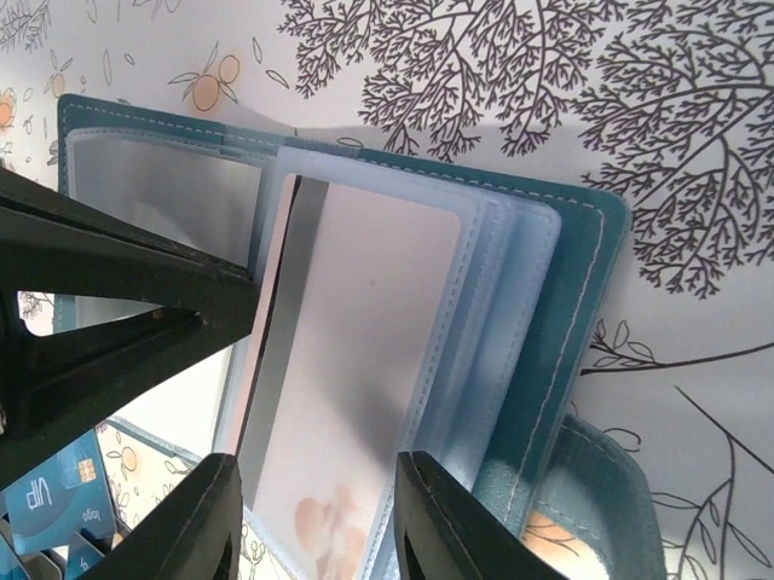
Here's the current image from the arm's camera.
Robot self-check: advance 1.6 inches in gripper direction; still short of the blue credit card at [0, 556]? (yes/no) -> Yes
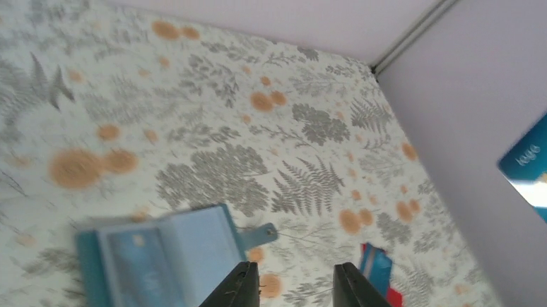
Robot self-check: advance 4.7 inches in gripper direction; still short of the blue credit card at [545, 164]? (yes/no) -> No
